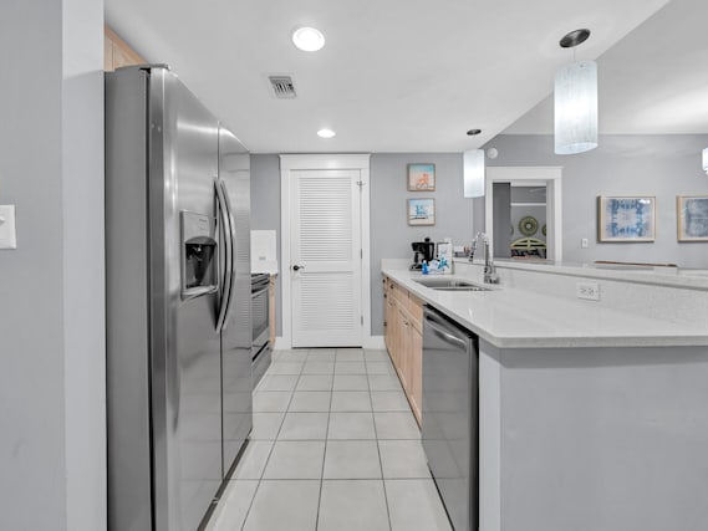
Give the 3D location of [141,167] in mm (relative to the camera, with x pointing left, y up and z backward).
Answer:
(691, 319, -1141)

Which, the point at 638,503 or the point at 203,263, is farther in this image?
the point at 203,263

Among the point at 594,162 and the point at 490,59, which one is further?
the point at 594,162

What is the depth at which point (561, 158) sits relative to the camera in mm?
4530

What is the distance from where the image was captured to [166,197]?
1.15 meters

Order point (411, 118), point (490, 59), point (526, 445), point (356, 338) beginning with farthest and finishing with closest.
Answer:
point (356, 338), point (411, 118), point (490, 59), point (526, 445)

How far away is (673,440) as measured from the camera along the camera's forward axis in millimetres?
1000

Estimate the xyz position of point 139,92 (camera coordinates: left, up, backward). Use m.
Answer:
(0.69, 0.56, -1.13)

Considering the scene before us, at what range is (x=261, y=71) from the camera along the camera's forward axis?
2.39m

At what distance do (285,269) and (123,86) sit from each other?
330 centimetres

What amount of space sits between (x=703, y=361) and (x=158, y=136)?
179 centimetres

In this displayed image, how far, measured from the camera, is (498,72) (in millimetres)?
2399

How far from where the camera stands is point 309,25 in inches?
75.1

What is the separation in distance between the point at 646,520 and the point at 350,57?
254 cm

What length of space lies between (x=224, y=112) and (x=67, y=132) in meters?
2.31

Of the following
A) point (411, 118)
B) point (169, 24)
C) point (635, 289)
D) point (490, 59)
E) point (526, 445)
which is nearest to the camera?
point (526, 445)

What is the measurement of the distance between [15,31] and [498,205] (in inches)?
221

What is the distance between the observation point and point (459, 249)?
162 inches

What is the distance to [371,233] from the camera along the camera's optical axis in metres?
4.35

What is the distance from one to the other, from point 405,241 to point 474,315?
311 cm

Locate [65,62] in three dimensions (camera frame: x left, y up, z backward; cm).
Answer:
(82, 58, -100)

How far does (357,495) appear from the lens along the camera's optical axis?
1.66 m

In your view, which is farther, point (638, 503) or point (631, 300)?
point (631, 300)
